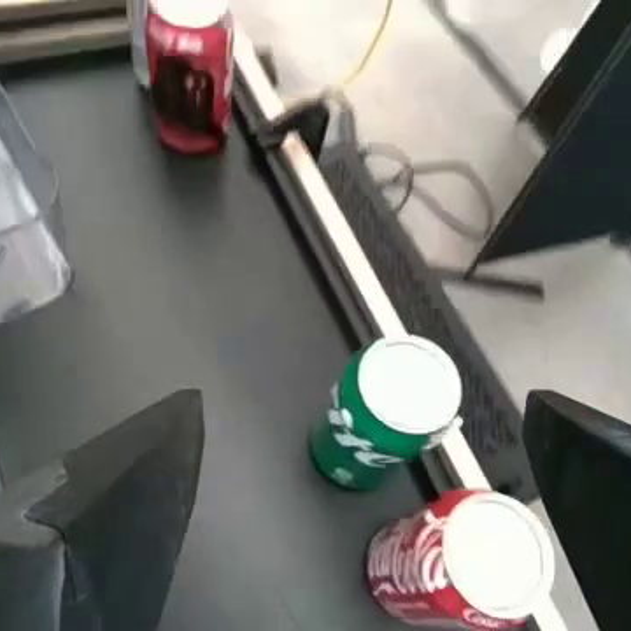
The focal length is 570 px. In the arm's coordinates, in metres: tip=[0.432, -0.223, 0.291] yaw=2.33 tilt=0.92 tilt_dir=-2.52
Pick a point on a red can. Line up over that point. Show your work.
Red can: at (190, 32)
Where the gripper would land: (248, 581)
Error right in the picture ~ -0.072 m
Error up in the picture ~ 0.334 m
Picture right, in the arm's axes = (cos(yaw), sin(yaw)) = (cos(2.33), sin(2.33)) = (-0.688, 0.725)
Picture up, in the arm's axes = (-sin(yaw), cos(yaw)) = (-0.725, -0.688)
Move = error right * picture right + error up * picture up = -0.072 * (-0.688, 0.725) + 0.334 * (-0.725, -0.688) = (-0.193, -0.282) m
New position = tip + move = (0.432, -0.223) + (-0.193, -0.282) = (0.239, -0.505) m
Length of the move = sqrt((-0.193)**2 + (-0.282)**2) = 0.342 m
Lined up already (within 0.02 m)? 0.342 >= 0.02, so no
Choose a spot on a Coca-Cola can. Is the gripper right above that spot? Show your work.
Coca-Cola can: at (463, 558)
Where the gripper would land: (248, 581)
Error right in the picture ~ 0.088 m
Error up in the picture ~ -0.001 m
Picture right, in the arm's axes = (cos(yaw), sin(yaw)) = (cos(2.33), sin(2.33)) = (-0.688, 0.725)
Picture up, in the arm's axes = (-sin(yaw), cos(yaw)) = (-0.725, -0.688)
Move = error right * picture right + error up * picture up = 0.088 * (-0.688, 0.725) + (-0.001) * (-0.725, -0.688) = (-0.060, 0.064) m
New position = tip + move = (0.432, -0.223) + (-0.060, 0.064) = (0.372, -0.159) m
Length of the move = sqrt((-0.060)**2 + 0.064**2) = 0.088 m
Lined up (within 0.02 m)? 0.088 >= 0.02, so no
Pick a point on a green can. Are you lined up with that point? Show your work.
Green can: at (397, 391)
Where the gripper would land: (248, 581)
Error right in the picture ~ 0.059 m
Error up in the picture ~ 0.074 m
Picture right, in the arm's axes = (cos(yaw), sin(yaw)) = (cos(2.33), sin(2.33)) = (-0.688, 0.725)
Picture up, in the arm's axes = (-sin(yaw), cos(yaw)) = (-0.725, -0.688)
Move = error right * picture right + error up * picture up = 0.059 * (-0.688, 0.725) + 0.074 * (-0.725, -0.688) = (-0.094, -0.008) m
New position = tip + move = (0.432, -0.223) + (-0.094, -0.008) = (0.338, -0.231) m
Length of the move = sqrt((-0.094)**2 + (-0.008)**2) = 0.094 m
Lined up (within 0.02 m)? 0.094 >= 0.02, so no
